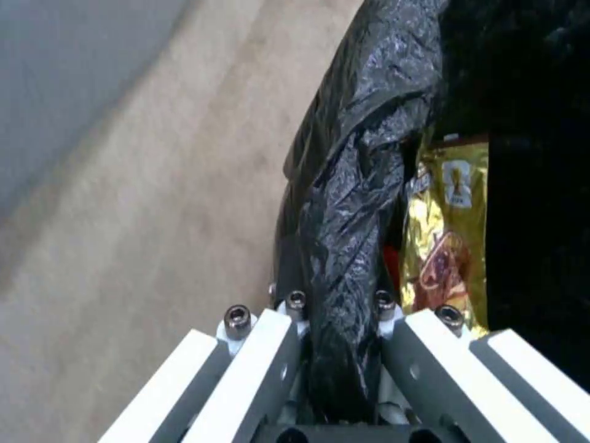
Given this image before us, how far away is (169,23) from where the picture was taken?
1.793 ft

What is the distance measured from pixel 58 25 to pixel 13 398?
0.320 metres

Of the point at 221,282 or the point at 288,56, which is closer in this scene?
the point at 221,282

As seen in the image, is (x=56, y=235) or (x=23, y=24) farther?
(x=56, y=235)

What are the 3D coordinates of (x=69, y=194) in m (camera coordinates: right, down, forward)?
(-0.326, -0.032, 0.426)

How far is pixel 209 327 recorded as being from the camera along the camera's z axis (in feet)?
1.311

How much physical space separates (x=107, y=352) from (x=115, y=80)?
30.9 cm

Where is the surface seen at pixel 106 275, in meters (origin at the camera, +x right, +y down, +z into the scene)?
(-0.255, 0.051, 0.398)

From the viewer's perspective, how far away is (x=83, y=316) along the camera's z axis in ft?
1.229

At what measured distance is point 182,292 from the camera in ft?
1.347

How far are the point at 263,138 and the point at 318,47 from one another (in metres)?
0.249

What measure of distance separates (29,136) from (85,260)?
0.131 m

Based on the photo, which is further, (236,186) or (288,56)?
(288,56)

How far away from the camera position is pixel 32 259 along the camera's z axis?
1.264 ft

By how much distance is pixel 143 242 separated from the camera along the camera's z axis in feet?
1.394

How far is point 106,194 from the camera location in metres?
0.439

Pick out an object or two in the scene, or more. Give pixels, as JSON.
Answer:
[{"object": "gold-brown candy wrapper", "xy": [445, 240]}]

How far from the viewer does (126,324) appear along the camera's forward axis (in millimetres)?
381
